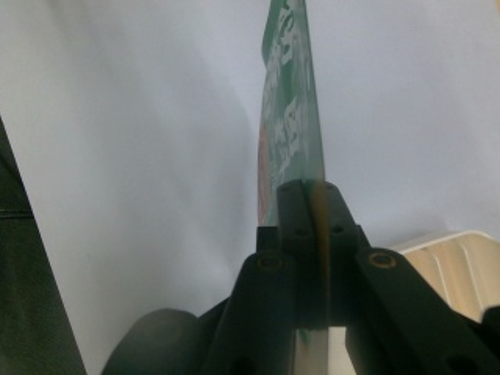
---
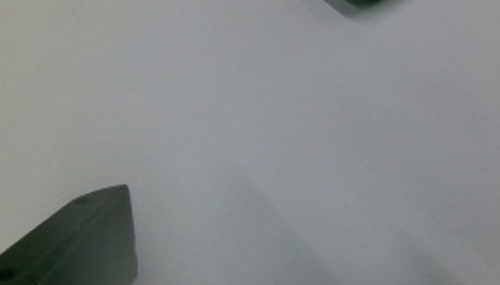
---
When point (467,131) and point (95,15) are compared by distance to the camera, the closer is point (467,131).
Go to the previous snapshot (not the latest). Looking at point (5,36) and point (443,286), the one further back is point (5,36).
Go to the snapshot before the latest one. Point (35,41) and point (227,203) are 0.235m apart.
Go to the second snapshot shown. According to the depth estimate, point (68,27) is 0.208m from the camera.
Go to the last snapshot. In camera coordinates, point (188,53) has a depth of 0.185m.
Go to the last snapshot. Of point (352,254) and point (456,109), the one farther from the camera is point (456,109).
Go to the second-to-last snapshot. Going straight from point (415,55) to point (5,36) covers 0.389m.
